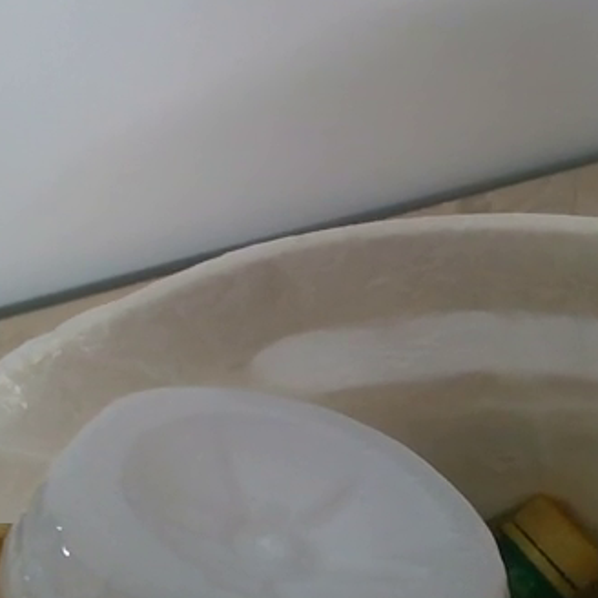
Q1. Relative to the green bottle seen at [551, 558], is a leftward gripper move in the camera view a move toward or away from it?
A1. Away from

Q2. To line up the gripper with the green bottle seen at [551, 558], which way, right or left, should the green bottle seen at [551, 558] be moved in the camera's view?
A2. Left

